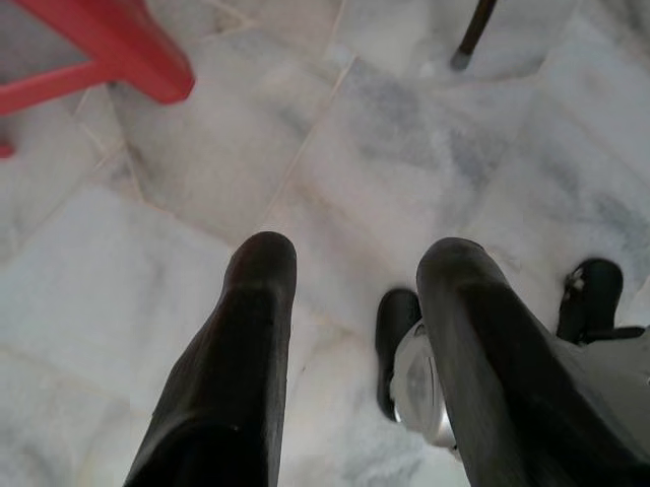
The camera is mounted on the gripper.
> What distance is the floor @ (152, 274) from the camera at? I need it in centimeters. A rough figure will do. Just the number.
62
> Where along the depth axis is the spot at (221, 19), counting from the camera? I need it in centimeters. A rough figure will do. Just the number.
62
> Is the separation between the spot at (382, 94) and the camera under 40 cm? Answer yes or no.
no
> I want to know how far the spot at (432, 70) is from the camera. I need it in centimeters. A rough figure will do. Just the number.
62
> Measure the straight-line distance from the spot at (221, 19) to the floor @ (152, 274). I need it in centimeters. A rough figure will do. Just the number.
40
